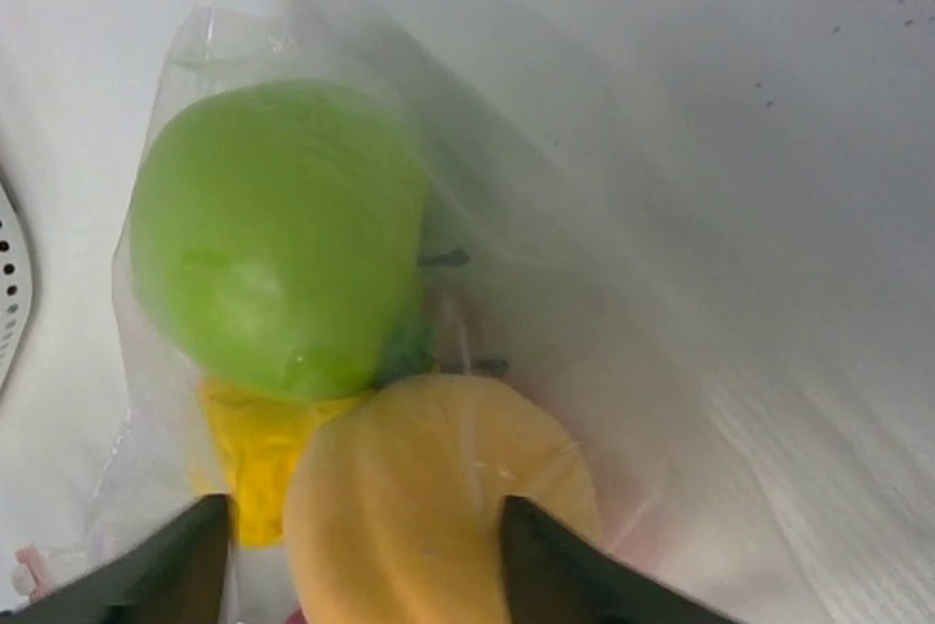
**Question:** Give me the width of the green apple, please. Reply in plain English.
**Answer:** That'd be about 7 centimetres.

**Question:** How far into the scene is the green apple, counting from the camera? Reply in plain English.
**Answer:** Estimated at 15 centimetres.

